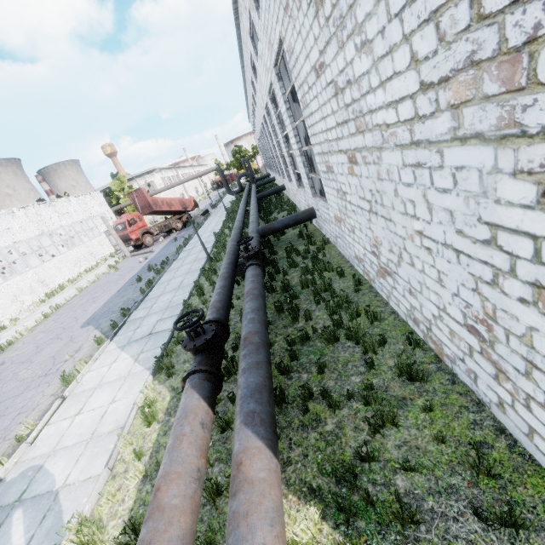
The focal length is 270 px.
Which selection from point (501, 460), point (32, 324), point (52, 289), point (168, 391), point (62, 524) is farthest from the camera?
point (52, 289)

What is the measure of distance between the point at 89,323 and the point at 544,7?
16.7 metres

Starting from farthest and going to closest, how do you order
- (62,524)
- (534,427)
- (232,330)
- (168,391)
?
(232,330), (168,391), (62,524), (534,427)

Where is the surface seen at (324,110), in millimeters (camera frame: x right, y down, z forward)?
(1190, -3686, 6191)

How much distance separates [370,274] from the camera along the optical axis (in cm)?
739

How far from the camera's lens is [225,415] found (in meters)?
5.07

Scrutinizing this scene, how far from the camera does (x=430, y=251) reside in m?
3.87

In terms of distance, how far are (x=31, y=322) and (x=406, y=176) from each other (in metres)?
23.8

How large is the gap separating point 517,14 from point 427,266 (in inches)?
115

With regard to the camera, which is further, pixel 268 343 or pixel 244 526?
pixel 268 343

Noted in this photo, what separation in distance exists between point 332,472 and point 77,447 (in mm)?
5845

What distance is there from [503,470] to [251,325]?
13.6 ft

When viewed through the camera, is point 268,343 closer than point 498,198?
No

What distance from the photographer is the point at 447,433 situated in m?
3.77

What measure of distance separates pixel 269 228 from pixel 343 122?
8.00 metres

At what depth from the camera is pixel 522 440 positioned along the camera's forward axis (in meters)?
3.34

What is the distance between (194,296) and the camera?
1178 centimetres

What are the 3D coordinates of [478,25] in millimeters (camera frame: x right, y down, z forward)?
(1523, -1832, 2018)

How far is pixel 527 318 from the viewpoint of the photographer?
257 cm

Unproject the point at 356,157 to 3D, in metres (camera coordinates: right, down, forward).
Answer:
(1.64, -2.26, 5.34)

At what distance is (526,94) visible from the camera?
186cm

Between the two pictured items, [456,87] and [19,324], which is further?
[19,324]

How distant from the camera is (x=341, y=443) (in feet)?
13.7
